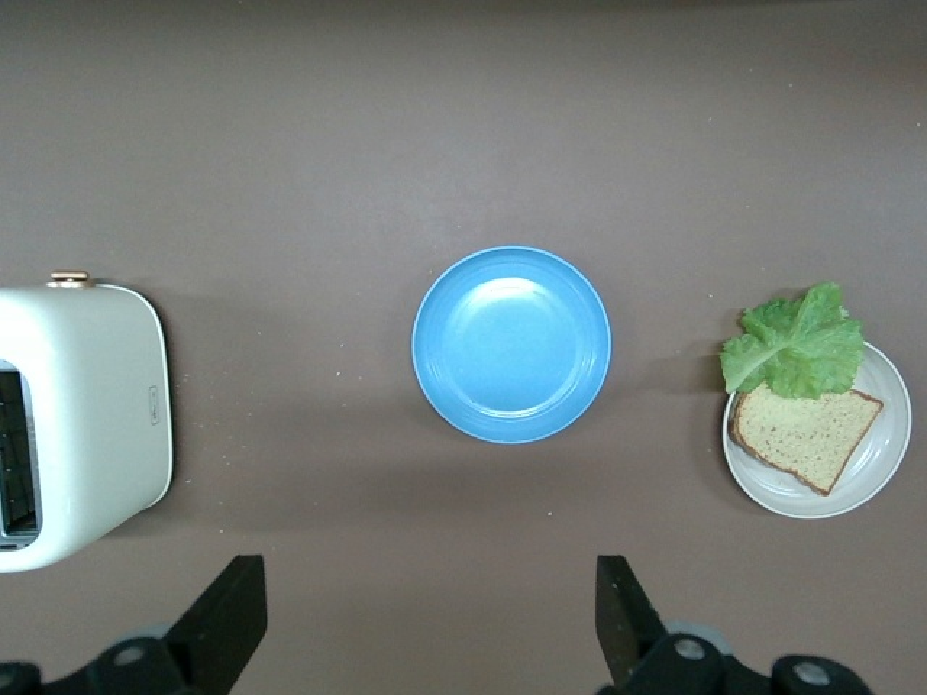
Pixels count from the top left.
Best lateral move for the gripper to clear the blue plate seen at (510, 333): left.
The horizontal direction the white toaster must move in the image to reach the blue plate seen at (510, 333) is right.
